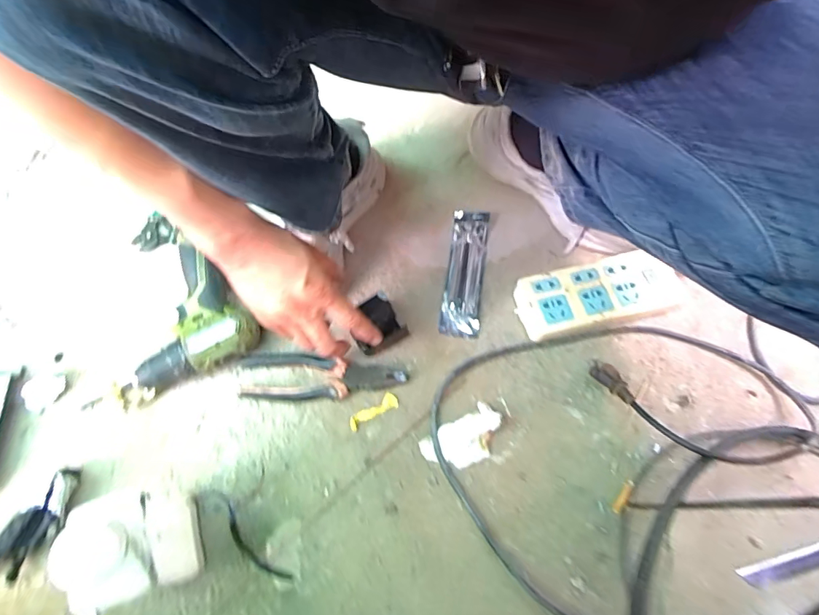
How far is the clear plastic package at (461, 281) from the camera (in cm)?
59.2
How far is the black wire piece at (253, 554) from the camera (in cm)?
47.0
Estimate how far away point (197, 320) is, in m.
0.54
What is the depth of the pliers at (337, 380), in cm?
53.8
